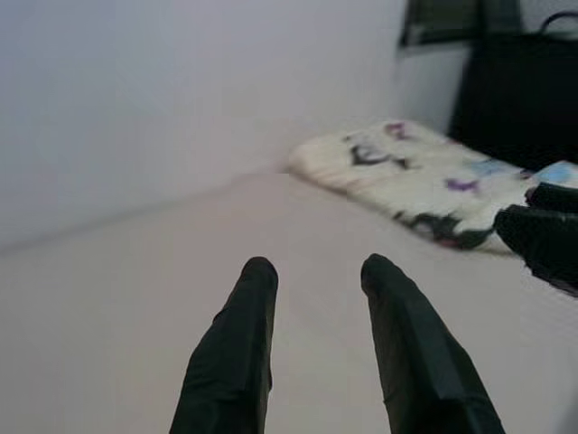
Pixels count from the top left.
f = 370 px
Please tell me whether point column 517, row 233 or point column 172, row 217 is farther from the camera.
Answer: point column 172, row 217
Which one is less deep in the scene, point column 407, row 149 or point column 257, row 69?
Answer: point column 257, row 69
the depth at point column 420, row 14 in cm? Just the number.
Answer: 121.6
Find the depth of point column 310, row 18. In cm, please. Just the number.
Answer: 94.2
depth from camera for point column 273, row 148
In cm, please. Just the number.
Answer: 104.9
